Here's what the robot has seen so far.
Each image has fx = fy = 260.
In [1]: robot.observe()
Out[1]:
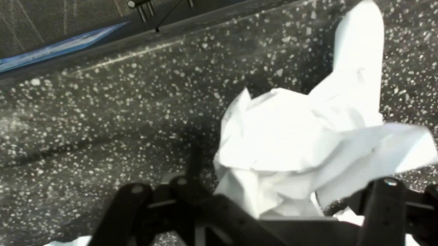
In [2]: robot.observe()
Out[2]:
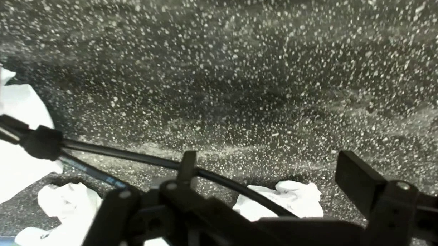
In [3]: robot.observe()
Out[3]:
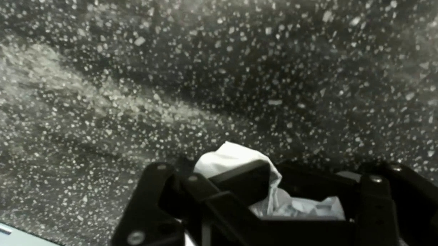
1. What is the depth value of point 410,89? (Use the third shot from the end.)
Seen from the camera, point 410,89 lies at a depth of 15.3 cm.
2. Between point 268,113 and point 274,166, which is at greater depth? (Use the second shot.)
Between point 268,113 and point 274,166, the greater distance from the camera belongs to point 274,166.
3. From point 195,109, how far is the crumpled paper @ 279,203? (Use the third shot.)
Point 195,109 and the crumpled paper @ 279,203 sit about 6.6 cm from each other.
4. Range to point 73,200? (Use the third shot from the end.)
Measured from the camera, point 73,200 is 18.0 cm away.
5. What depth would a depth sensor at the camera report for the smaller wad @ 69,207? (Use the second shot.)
The distance between the camera and the smaller wad @ 69,207 comes out to 30.3 cm.
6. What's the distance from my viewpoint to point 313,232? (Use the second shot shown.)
Point 313,232 sits 8.2 cm from the camera.
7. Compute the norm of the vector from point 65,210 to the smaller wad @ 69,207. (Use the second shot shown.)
A straight line from point 65,210 to the smaller wad @ 69,207 would be 0.8 cm long.
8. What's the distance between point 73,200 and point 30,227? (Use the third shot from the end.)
The distance separating point 73,200 and point 30,227 is roughly 4.4 cm.
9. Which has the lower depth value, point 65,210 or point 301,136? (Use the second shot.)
Between point 301,136 and point 65,210, the nearer to the camera turns out to be point 301,136.
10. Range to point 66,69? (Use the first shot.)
Point 66,69 is at a depth of 13.8 cm.
